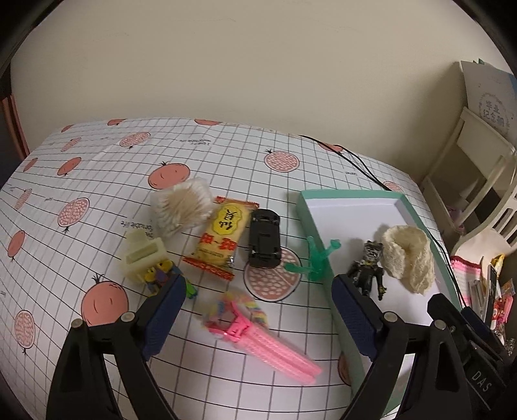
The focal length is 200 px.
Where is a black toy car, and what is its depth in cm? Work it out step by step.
Pixel: (264, 226)
Endpoints: (249, 238), (279, 239)
Span in pixels = √((279 - 249)² + (239 - 238)²) = 30 px
Physical span ≈ 3.3 cm
Distance = focal length · physical span / span in pixels = 200 · 3.3 / 30 = 22.0 cm
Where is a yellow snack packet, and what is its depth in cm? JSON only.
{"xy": [212, 256], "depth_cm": 19.5}
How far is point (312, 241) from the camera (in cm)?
19.0
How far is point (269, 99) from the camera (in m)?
0.398
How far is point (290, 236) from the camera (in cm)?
24.9
